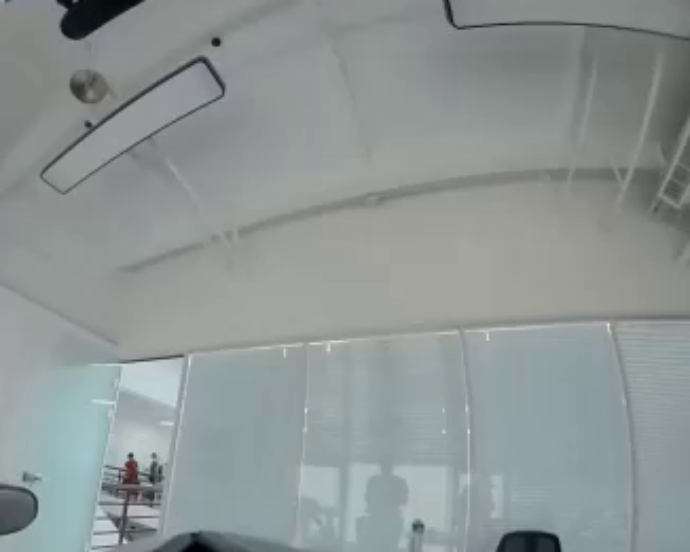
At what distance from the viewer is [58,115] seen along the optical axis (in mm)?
1519

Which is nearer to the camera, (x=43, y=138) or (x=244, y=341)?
(x=43, y=138)

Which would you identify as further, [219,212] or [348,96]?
[219,212]

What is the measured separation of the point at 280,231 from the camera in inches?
123.66

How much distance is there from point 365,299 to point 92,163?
2.041 meters

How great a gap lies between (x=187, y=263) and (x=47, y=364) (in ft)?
5.912

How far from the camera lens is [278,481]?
1.862 meters

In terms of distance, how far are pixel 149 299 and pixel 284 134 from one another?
2.229m

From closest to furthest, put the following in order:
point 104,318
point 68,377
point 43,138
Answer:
point 43,138 < point 68,377 < point 104,318

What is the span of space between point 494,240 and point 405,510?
2.043 m

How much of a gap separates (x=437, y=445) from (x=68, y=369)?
3.147 meters

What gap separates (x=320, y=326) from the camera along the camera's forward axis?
249.7 centimetres

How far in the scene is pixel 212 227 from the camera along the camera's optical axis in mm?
2648

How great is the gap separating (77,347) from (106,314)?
0.581 m

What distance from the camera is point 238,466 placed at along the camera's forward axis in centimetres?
195.1

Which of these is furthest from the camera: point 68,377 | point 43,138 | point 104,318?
point 104,318

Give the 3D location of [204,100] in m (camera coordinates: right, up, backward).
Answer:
(-0.553, 0.826, -1.354)

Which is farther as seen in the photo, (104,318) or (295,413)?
(104,318)

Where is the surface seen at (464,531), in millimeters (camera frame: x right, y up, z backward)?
(833, -1384, -1571)

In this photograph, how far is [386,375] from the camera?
2206 millimetres

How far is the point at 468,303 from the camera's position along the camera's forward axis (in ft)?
7.896

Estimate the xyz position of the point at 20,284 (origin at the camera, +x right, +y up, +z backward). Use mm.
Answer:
(-2783, 156, -1929)

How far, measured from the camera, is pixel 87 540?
156.5cm
